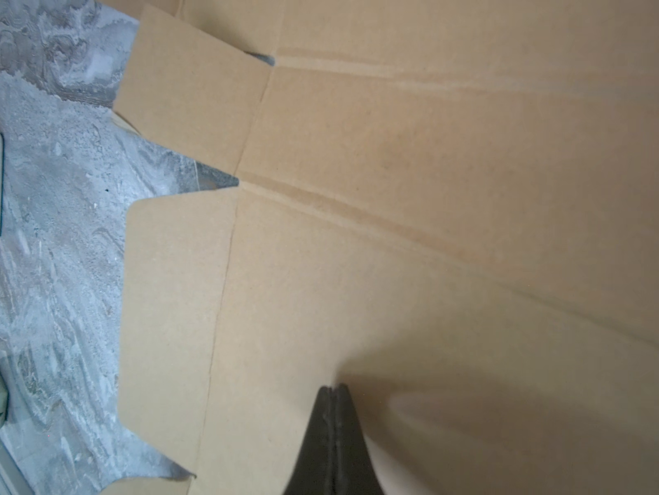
> I want to know how far the spot at <229, 156> is from the camera.
12.2 cm
> I want to know how far the spot at <587, 20> is from the camera.
6.6 cm
> I want to know how far the spot at <183, 467> is from the camera.
15.8 cm
